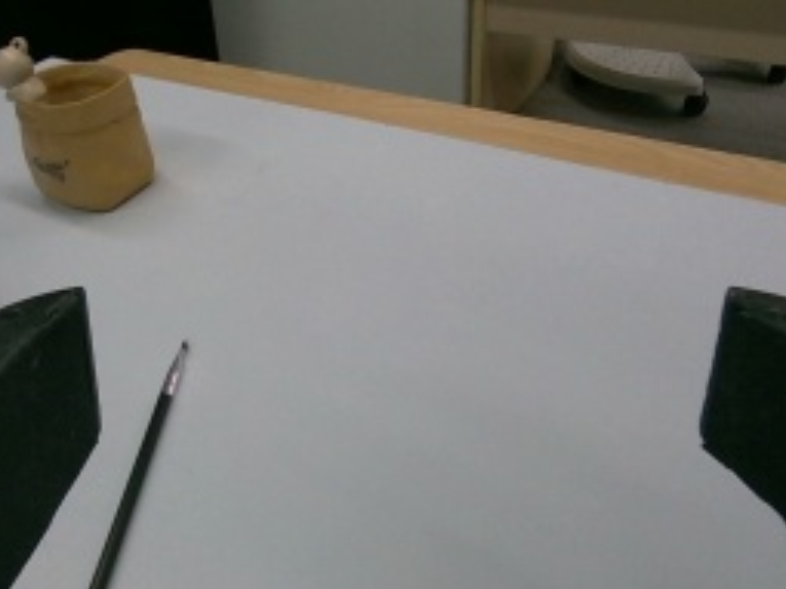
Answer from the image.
### Verify: width of the small tan cup > 4cm?
Yes.

### From the camera, how far is the small tan cup, in cm? Tell me briefly.
Around 41.5cm.

